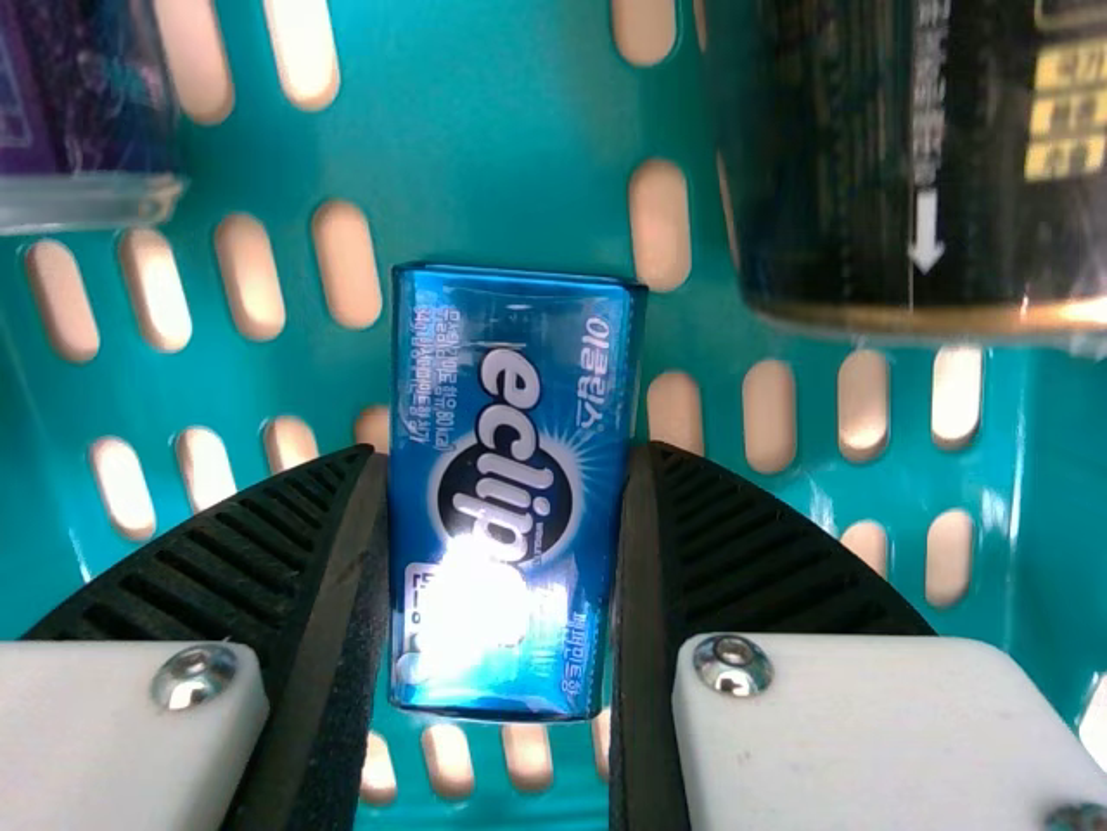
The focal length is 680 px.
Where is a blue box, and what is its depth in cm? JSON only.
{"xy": [516, 362], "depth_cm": 10.5}
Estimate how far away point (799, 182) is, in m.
0.07
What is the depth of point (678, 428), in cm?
12.9
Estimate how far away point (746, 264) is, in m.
0.09
